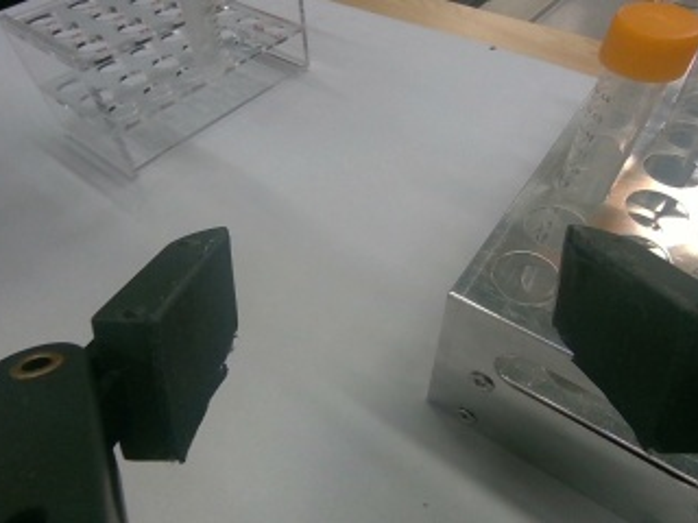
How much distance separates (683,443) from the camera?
0.072 metres

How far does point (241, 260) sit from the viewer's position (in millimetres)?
238

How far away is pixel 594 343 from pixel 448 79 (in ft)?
0.947

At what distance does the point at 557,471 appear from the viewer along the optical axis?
16.2 centimetres

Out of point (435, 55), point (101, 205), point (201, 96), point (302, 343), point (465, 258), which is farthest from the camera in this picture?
point (435, 55)

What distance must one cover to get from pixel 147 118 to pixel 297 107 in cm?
9.7

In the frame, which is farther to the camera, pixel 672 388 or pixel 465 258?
pixel 465 258

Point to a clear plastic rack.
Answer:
(162,66)

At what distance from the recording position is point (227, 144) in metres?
0.298

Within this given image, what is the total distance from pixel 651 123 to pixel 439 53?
218 mm

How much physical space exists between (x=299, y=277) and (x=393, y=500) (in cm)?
10.7

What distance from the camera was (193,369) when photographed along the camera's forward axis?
79 millimetres

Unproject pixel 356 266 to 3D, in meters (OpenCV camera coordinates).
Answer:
(0.004, 0.003, 0.232)

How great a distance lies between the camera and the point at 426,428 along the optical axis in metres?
0.181

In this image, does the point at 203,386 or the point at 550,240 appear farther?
the point at 550,240

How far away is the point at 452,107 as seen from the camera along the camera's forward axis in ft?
1.028

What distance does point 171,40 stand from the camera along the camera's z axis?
10.27 inches

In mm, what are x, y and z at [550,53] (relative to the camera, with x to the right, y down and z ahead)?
(171, -177, 395)
